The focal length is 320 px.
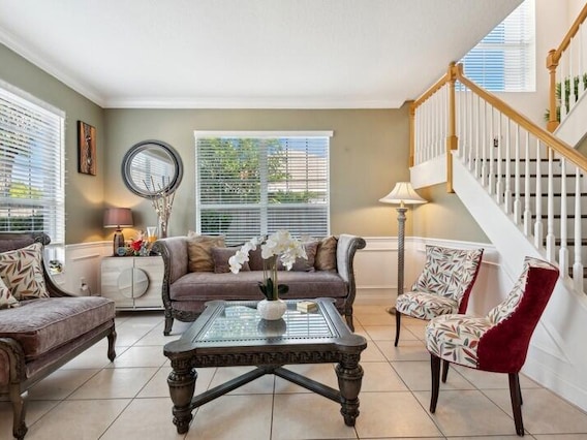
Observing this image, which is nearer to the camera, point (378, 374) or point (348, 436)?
point (348, 436)

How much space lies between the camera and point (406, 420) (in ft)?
5.61

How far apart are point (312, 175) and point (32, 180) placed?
2.95 m

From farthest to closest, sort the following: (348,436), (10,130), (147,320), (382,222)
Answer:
(382,222), (147,320), (10,130), (348,436)

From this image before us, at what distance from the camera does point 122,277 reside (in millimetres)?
3483

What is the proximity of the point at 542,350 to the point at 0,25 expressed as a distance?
15.2ft

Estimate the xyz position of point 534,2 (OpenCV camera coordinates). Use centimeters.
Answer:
(337, -304, 446)

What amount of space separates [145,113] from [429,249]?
3.71 metres

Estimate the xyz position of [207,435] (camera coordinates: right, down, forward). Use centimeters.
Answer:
(-43, 108, 158)

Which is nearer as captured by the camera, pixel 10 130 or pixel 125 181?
pixel 10 130

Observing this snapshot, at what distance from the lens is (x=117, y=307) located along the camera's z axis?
3.51 metres

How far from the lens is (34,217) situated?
2.95 metres

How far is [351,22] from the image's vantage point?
8.09ft

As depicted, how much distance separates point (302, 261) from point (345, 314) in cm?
71

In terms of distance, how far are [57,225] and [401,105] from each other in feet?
13.8

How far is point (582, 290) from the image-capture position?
1848mm

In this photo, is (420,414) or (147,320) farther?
(147,320)

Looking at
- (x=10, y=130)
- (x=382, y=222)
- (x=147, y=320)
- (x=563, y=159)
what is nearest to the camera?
(x=563, y=159)

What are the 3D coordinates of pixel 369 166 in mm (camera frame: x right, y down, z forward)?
(987, -693, 4123)

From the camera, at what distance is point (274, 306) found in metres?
1.96

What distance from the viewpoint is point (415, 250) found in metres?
4.04

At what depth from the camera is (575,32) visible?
3091 mm

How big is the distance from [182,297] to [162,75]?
2.32m
